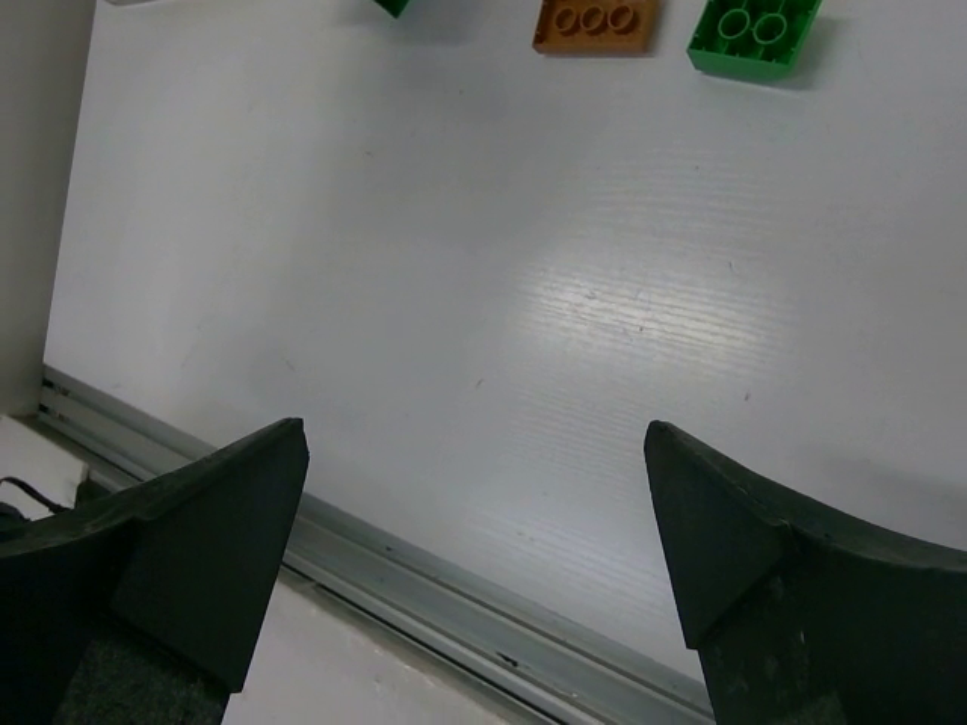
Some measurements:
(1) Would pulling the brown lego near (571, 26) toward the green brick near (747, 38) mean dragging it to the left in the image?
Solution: no
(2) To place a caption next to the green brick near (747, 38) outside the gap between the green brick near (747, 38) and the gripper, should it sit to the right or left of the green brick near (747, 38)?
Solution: right
